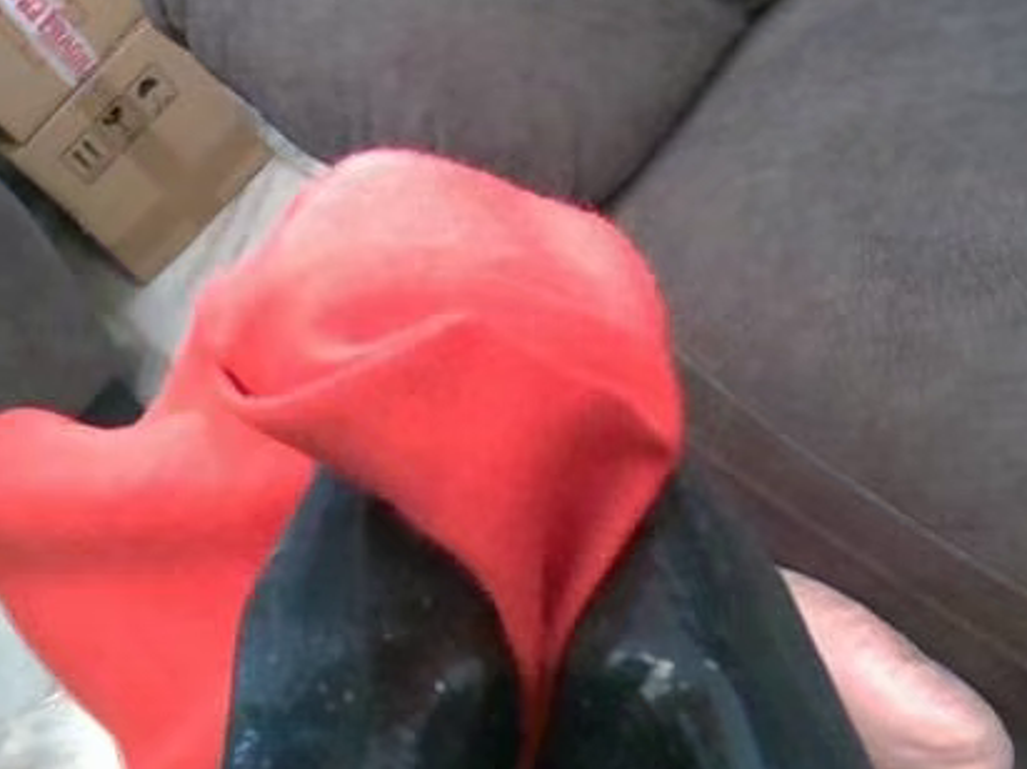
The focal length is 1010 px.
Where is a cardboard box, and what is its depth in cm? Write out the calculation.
Pixel: (151, 148)
Edges: (80, 87), (210, 218)
Apparent size = sqrt((210 - 80)^2 + (218 - 87)^2) = 185 px
Physical size ≈ 22.2 cm
Depth = focal length * physical size / apparent size = 1010 * 22.2 / 185 = 121.2 cm
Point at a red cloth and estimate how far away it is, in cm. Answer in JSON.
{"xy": [441, 333], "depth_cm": 5.8}
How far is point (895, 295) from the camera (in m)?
0.350
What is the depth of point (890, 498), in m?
0.356
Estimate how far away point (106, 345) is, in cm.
105.7
